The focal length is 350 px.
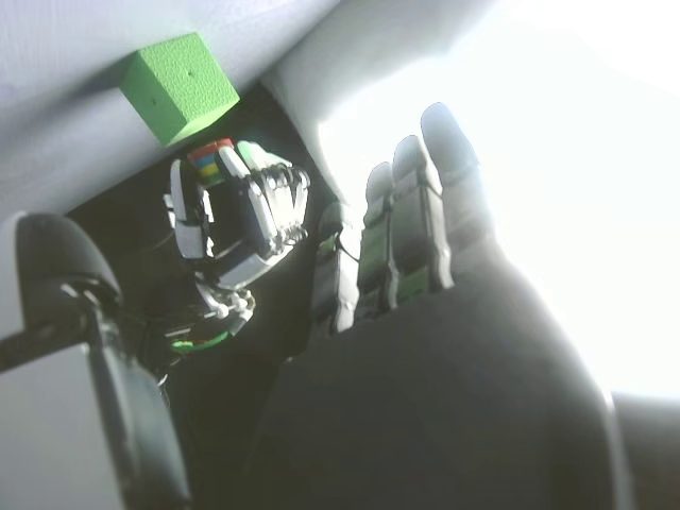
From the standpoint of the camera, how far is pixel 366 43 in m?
0.477

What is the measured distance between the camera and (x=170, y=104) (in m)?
0.282

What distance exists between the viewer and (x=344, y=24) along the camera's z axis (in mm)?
479

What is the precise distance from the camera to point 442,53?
0.447 meters

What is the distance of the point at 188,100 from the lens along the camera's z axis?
0.945 feet

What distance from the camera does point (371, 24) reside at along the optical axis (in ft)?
1.522

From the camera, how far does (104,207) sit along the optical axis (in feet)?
2.530

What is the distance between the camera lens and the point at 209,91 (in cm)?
30.2
